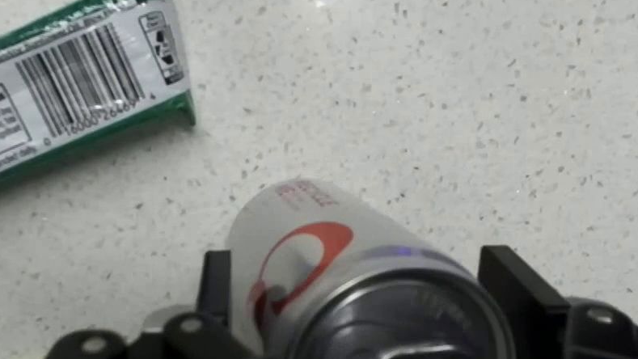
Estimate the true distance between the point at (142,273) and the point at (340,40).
Approximately 11.4 centimetres

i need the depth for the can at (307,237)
Approximately 15.3 centimetres

